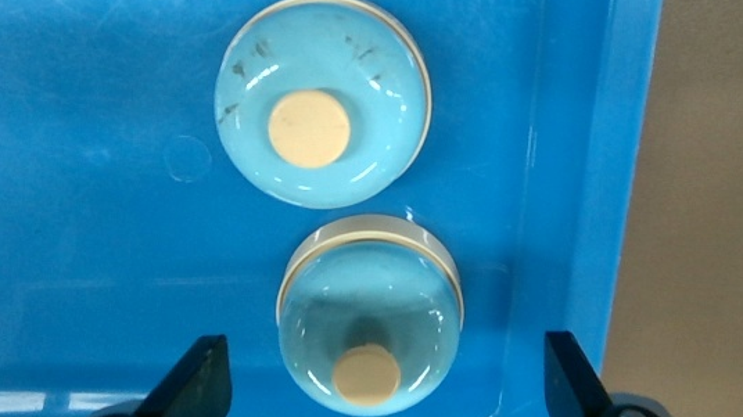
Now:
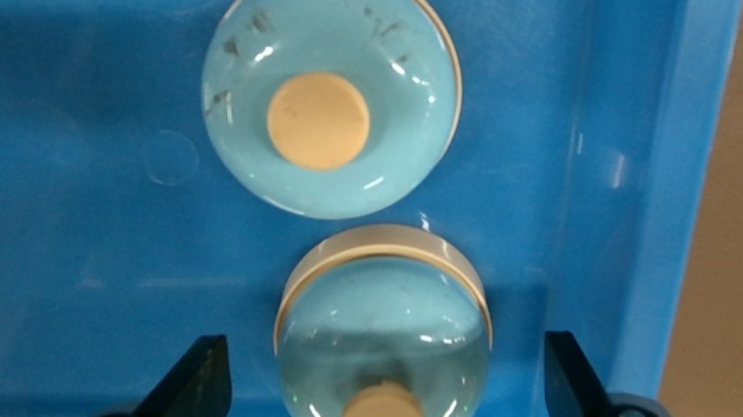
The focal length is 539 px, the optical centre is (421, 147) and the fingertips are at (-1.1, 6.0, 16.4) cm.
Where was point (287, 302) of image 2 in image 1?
[288, 281]
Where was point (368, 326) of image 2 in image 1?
[354, 299]
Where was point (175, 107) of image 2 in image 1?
[191, 117]
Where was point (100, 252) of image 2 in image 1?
[126, 240]
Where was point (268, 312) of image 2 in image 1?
[271, 290]
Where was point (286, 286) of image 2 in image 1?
[287, 266]
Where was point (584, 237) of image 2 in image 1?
[540, 224]
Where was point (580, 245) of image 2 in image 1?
[537, 232]
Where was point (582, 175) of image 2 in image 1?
[538, 171]
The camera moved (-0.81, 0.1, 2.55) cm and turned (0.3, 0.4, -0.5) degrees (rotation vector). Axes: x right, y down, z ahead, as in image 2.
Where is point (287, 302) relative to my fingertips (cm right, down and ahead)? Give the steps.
Same point in image 1: (288, 281)
Lens distortion: small
Corrected for the turn = (288, 281) rotated by (-0.3, -0.4, 0.5) degrees = (283, 283)
Parallax in y = 283 - 302 = -19 px
Pixels from centre = 283 - 147 = 136 px
Depth = (focal length * move down - pixels from centre * move ahead) / parallax = (539 * 0.1 - 136 * 2.55) / (-19) = (53.9 - 346.8) / (-19) = -292.9 / (-19) = 15.4 cm
Right of the camera = (x - centre x) * depth / focal length = (287 - 421) * 15.4 / 539 = -3.8 cm
Down from the camera = (y - centre y) * depth / focal length = (302 - 147) * 15.4 / 539 = 4.4 cm
Offset = (right, down, depth) - fingertips = (-3.8, 4.4, 15.4) - (-1.1, 6.0, 16.4) = (-2.7, -1.6, -1.0) cm
Between the fingers? maybe
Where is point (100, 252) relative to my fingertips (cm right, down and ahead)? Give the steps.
Same point in image 1: (126, 240)
Lens distortion: small
Corrected for the turn = (126, 240) rotated by (-0.3, -0.4, 0.5) degrees = (120, 241)
Parallax in x = 120 - 100 = 20 px
Pixels from centre = 120 - 421 = -301 px
Depth = (focal length * move right - pixels from centre * move ahead) / parallax = (539 * (-0.81) - (-301) * 2.55) / 20 = (-436.59 - (-767.55)) / 20 = 330.96 / 20 = 16.5 cm
Right of the camera = (x - centre x) * depth / focal length = (100 - 421) * 16.5 / 539 = -9.8 cm
Down from the camera = (y - centre y) * depth / focal length = (252 - 147) * 16.5 / 539 = 3.2 cm
Offset = (right, down, depth) - fingertips = (-9.8, 3.2, 16.5) - (-1.1, 6.0, 16.4) = (-8.7, -2.8, 0.1) cm
Between the fingers? no
